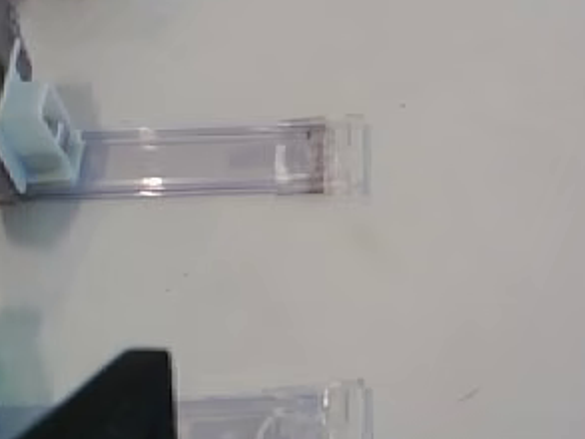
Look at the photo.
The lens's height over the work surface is 31.3 centimeters.
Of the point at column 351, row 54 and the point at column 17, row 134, the point at column 17, row 134 is higher.
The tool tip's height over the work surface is 20.0 centimeters.
